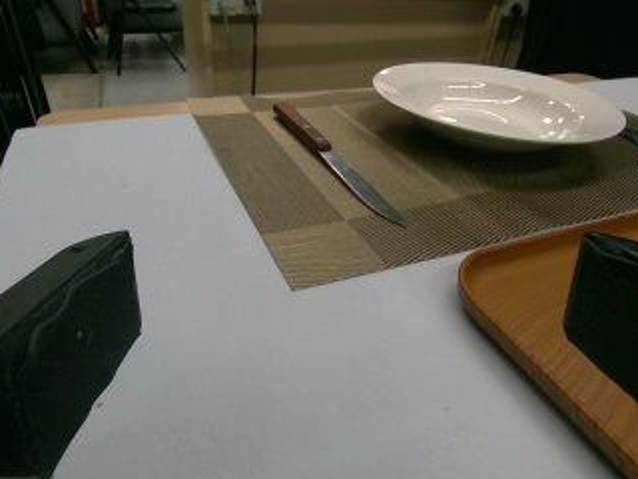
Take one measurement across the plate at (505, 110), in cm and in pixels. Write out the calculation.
Actual span ≈ 19.2 cm
Edges: (381, 95), (623, 125)
Span in the image = sqrt((623 - 381)^2 + (125 - 95)^2) = 244 px
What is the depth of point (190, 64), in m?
1.776
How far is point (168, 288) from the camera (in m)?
0.215
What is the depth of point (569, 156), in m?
0.374
